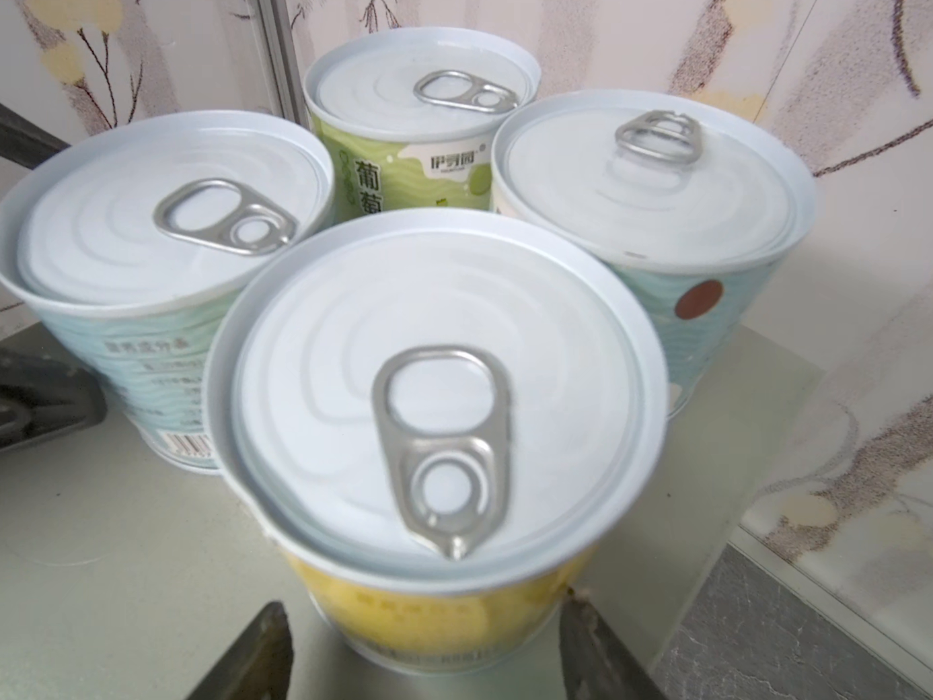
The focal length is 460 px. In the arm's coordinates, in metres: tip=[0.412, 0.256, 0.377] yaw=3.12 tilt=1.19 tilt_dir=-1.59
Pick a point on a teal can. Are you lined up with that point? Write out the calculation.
Teal can: at (648, 210)
Where the gripper would land, going straight down: (418, 628)
Gap right in the picture ≈ 0.053 m
Gap up in the picture ≈ 0.070 m
Picture right, in the arm's axes = (cos(yaw), sin(yaw)) = (cos(3.12), sin(3.12)) = (-1.000, 0.022)
Picture up, in the arm's axes = (-sin(yaw), cos(yaw)) = (-0.022, -1.000)
Move = gap right * picture right + gap up * picture up = 0.053 * (-1.000, 0.022) + 0.070 * (-0.022, -1.000) = (-0.055, -0.069) m
Target = tip + move = (0.412, 0.256) + (-0.055, -0.069) = (0.357, 0.187) m
Length of the move = sqrt((-0.055)^2 + (-0.069)^2) = 0.088 m
Lined up (within 0.02 m)? 0.088 >= 0.02, so no
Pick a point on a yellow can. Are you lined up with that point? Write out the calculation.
Yellow can: at (432, 414)
Where the gripper would land, going straight down: (418, 628)
Gap right in the picture ≈ 0.003 m
Gap up in the picture ≈ 0.019 m
Picture right, in the arm's axes = (cos(yaw), sin(yaw)) = (cos(3.12), sin(3.12)) = (-1.000, 0.022)
Picture up, in the arm's axes = (-sin(yaw), cos(yaw)) = (-0.022, -1.000)
Move = gap right * picture right + gap up * picture up = 0.003 * (-1.000, 0.022) + 0.019 * (-0.022, -1.000) = (-0.003, -0.019) m
Target = tip + move = (0.412, 0.256) + (-0.003, -0.019) = (0.409, 0.237) m
Length of the move = sqrt((-0.003)^2 + (-0.019)^2) = 0.019 m
Lined up (within 0.02 m)? 0.019 < 0.02, so yes
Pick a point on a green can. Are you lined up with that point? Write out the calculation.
Green can: at (417, 119)
Where the gripper would land, going straight down: (418, 628)
Gap right in the picture ≈ 0.000 m
Gap up in the picture ≈ 0.118 m
Picture right, in the arm's axes = (cos(yaw), sin(yaw)) = (cos(3.12), sin(3.12)) = (-1.000, 0.022)
Picture up, in the arm's axes = (-sin(yaw), cos(yaw)) = (-0.022, -1.000)
Move = gap right * picture right + gap up * picture up = 0.000 * (-1.000, 0.022) + 0.118 * (-0.022, -1.000) = (-0.003, -0.118) m
Target = tip + move = (0.412, 0.256) + (-0.003, -0.118) = (0.409, 0.138) m
Length of the move = sqrt((-0.003)^2 + (-0.118)^2) = 0.118 m
Lined up (within 0.02 m)? 0.118 >= 0.02, so no
